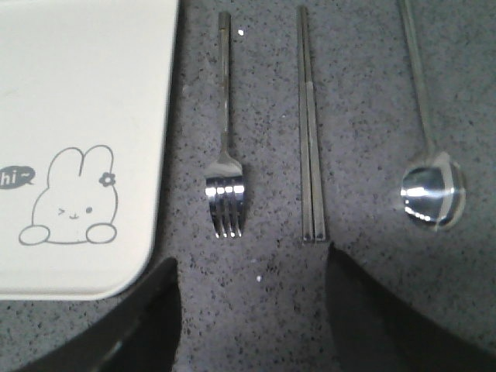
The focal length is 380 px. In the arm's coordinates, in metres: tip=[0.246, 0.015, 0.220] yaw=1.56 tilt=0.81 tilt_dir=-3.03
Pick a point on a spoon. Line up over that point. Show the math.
Spoon: pixel (432, 184)
Going straight down, the gripper lands at: (279, 317)
Gap right in the image ≈ 0.097 m
Gap up in the image ≈ 0.075 m
Image right, in the arm's axes = (cos(yaw), sin(yaw)) = (cos(1.56), sin(1.56)) = (0.011, 1.000)
Image up, in the arm's axes = (-sin(yaw), cos(yaw)) = (-1.000, 0.011)
Move = gap right × image right + gap up × image up = 0.097 × (0.011, 1.000) + 0.075 × (-1.000, 0.011) = (-0.074, 0.098) m
Target = tip + move = (0.246, 0.015) + (-0.074, 0.098) = (0.172, 0.113) m
Distance to move = √((-0.074)² + 0.098²) = 0.123 m
Already lined up (within 0.02 m)? 0.123 ≥ 0.02, so no
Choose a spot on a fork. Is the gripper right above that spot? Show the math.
Fork: pixel (225, 189)
Going straight down, the gripper lands at: (279, 317)
Gap right in the image ≈ -0.030 m
Gap up in the image ≈ 0.074 m
Image right, in the arm's axes = (cos(yaw), sin(yaw)) = (cos(1.56), sin(1.56)) = (0.011, 1.000)
Image up, in the arm's axes = (-sin(yaw), cos(yaw)) = (-1.000, 0.011)
Move = gap right × image right + gap up × image up = -0.030 × (0.011, 1.000) + 0.074 × (-1.000, 0.011) = (-0.074, -0.029) m
Target = tip + move = (0.246, 0.015) + (-0.074, -0.029) = (0.172, -0.014) m
Distance to move = √((-0.074)² + (-0.029)²) = 0.079 m
Lined up (within 0.02 m)? 0.079 ≥ 0.02, so no
